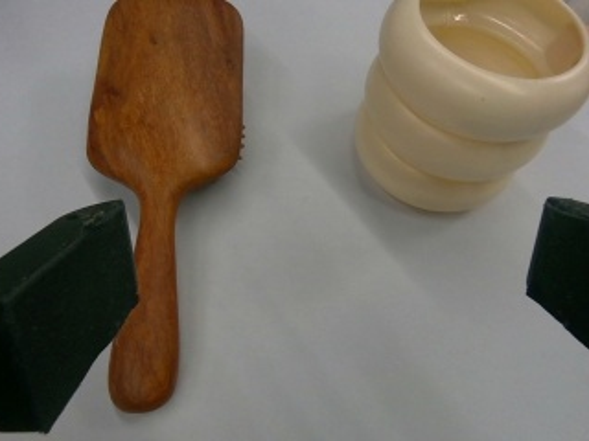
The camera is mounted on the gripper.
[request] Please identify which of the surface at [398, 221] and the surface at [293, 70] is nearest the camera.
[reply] I'd say the surface at [398, 221].
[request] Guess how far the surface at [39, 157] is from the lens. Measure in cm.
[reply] The camera is 24.4 centimetres from the surface at [39, 157].
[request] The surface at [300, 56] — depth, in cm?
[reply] Somewhere near 30.4 centimetres.
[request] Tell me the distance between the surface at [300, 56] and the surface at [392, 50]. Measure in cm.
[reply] Looks like 13.6 centimetres.
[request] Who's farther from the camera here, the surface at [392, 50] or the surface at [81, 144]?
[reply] It would be the surface at [81, 144].
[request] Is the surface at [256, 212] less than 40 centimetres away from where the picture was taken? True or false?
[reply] true
